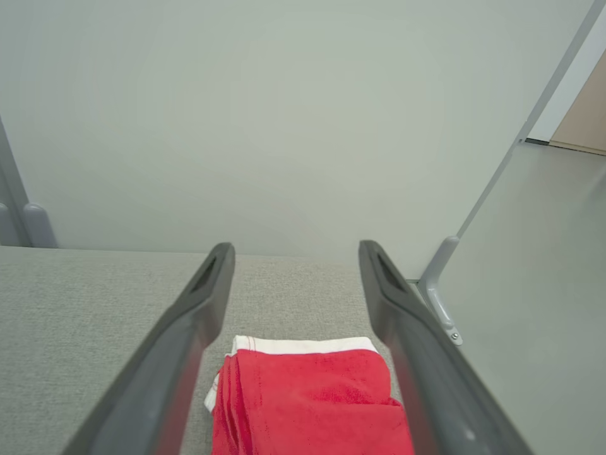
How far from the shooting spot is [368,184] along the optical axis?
0.71 meters

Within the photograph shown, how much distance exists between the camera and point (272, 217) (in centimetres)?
70.7

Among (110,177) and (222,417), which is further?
(110,177)

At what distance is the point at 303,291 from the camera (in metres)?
0.39

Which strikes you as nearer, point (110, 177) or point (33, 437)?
point (33, 437)

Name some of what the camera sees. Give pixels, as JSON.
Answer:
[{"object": "garment", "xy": [309, 399]}]

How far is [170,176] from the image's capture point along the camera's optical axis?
596 millimetres

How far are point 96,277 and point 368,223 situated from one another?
60.3 centimetres

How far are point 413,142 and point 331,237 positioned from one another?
0.28m

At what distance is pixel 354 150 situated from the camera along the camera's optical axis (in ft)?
2.13

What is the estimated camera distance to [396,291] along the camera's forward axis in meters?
0.09

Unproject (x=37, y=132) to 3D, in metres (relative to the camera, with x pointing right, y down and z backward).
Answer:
(-0.454, -0.163, -0.496)

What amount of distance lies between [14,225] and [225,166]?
44.5 cm

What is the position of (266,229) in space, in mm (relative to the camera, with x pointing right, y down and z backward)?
(-85, 5, -724)

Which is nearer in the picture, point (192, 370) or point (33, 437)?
point (192, 370)

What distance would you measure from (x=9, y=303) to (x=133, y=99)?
366 millimetres

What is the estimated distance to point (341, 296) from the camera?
403 millimetres

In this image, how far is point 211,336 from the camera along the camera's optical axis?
8.4 cm
